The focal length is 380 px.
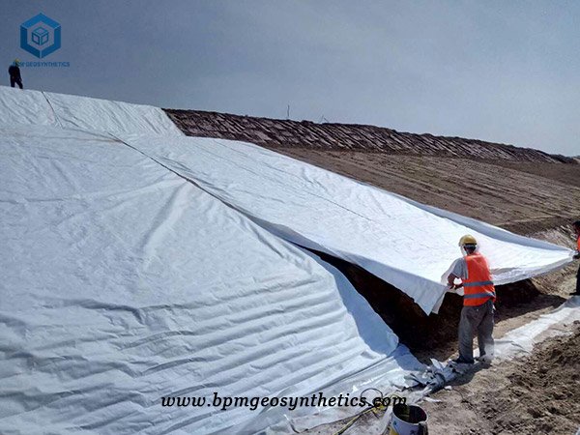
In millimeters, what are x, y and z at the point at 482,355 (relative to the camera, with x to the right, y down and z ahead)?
(1873, 1338, 3736)

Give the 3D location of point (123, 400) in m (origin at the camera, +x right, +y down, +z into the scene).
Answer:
(-0.97, 1.06, 2.23)

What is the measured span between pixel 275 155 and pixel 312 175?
1458 mm

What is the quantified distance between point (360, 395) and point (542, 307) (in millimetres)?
3726

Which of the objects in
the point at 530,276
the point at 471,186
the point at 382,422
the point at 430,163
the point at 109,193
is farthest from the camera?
the point at 430,163

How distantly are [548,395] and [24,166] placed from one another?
554 centimetres

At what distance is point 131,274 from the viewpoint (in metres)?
2.94

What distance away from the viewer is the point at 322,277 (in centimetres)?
365

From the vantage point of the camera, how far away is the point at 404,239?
4828 millimetres

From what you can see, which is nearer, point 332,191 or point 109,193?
point 109,193

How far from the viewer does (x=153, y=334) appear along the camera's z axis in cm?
254

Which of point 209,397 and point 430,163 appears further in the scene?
point 430,163

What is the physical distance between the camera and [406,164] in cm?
1248

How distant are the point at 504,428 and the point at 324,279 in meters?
1.77

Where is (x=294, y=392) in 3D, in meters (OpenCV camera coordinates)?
(0.03, 1.26, 2.75)

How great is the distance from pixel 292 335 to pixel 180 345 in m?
0.89

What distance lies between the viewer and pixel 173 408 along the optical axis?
92.4 inches

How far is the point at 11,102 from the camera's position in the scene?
27.0 feet

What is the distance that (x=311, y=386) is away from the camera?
2850mm

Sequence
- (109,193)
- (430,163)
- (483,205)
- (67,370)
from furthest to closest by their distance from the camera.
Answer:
(430,163), (483,205), (109,193), (67,370)

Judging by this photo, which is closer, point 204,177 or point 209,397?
point 209,397

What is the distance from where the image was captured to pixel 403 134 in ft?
61.8

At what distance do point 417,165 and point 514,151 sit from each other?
16.0 meters
